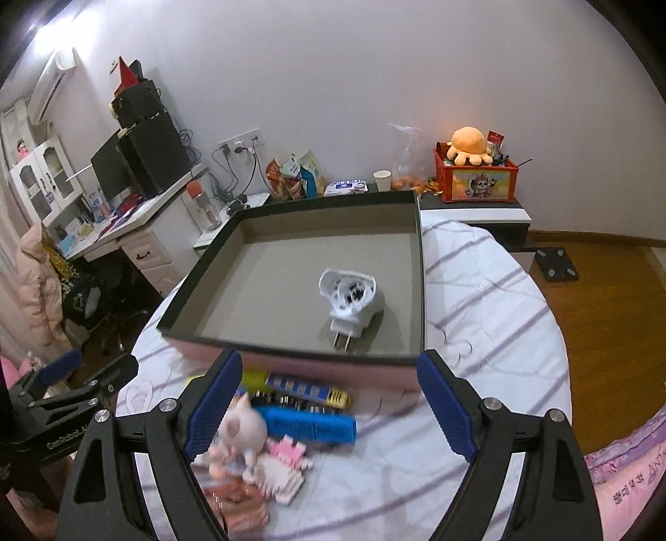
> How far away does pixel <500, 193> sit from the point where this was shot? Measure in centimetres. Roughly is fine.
81 cm.
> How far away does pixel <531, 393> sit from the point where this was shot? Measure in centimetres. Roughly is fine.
16 cm.
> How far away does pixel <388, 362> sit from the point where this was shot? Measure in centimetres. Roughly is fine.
17 cm.
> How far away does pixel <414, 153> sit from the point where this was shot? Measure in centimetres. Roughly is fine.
91 cm.
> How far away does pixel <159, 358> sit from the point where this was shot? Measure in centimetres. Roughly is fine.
29 cm.
